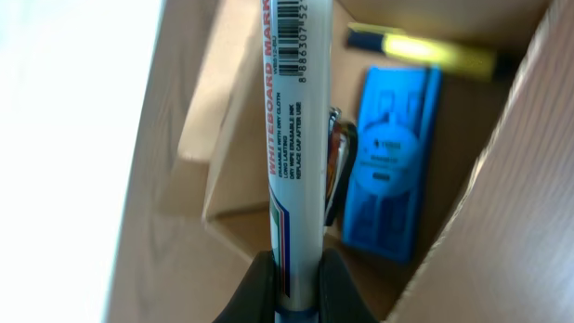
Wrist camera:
Compared to pixel 240,9, how much farther from the lens is pixel 121,115 (mm)? Tell me briefly.
Something like 122 millimetres.

Compared to pixel 570,277, how much farther from the lens is pixel 111,284 (mm)? Tell me briefly.
Something like 291 millimetres.

Compared to pixel 428,213, how much farther from the lens is pixel 221,37 (mm)? Tell me briefly.
Something like 88 millimetres.

I want to know how far pixel 428,49 is from the camera. [mm] Answer in a sentence.
The camera is 210 millimetres from pixel 428,49.

For the log: distance between pixel 570,277 and pixel 428,49 (mm)? Answer in a sentence.
It's about 171 millimetres.

